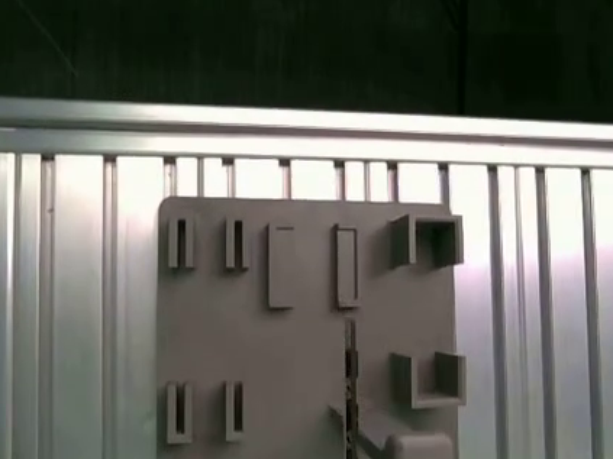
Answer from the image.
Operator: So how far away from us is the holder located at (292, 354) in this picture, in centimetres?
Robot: 38.6 centimetres
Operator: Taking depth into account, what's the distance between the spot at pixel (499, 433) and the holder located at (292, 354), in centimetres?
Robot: 16.7 centimetres
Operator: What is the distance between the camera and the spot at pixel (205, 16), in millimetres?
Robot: 1252 millimetres
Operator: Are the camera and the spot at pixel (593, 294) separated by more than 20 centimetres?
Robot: Yes
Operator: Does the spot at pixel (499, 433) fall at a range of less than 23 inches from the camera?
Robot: Yes
